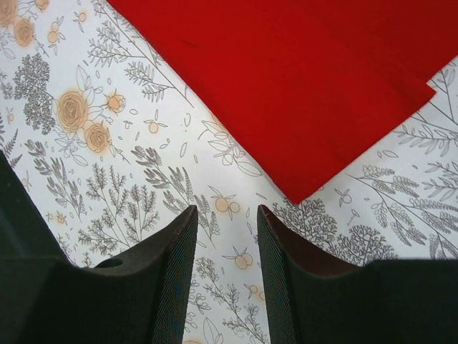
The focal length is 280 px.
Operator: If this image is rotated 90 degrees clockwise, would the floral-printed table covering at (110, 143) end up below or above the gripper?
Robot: above
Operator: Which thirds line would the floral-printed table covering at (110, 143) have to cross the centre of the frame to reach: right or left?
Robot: right
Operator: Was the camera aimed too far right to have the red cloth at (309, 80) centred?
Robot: no
